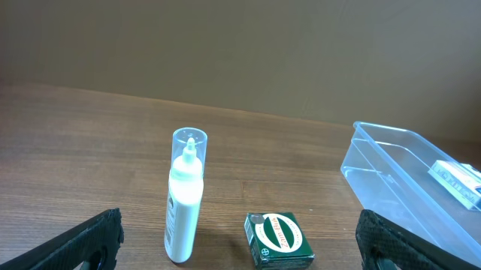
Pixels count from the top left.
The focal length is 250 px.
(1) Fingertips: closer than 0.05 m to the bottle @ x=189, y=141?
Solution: No
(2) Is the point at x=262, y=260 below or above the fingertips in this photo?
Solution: Below
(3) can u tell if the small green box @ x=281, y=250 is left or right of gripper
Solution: right
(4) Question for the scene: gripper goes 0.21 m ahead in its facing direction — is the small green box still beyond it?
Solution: No
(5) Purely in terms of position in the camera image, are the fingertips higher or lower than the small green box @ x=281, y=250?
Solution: Higher
